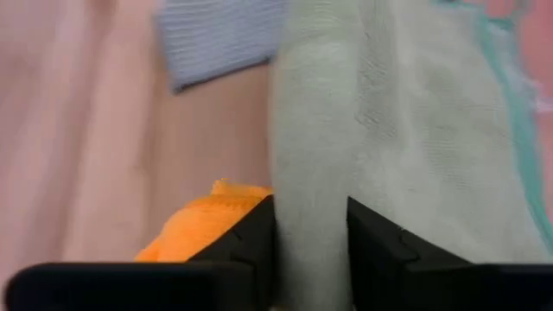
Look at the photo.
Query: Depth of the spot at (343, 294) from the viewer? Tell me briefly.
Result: Depth: 8.1 centimeters.
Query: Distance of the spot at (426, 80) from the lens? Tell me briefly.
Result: I'd say 17.6 centimeters.
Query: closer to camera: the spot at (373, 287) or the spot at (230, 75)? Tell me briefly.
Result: Pretty sure it's the spot at (373, 287).
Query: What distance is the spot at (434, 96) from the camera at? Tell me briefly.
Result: About 17.3 centimeters.
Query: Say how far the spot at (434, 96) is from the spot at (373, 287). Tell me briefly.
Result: roughly 14.3 centimeters
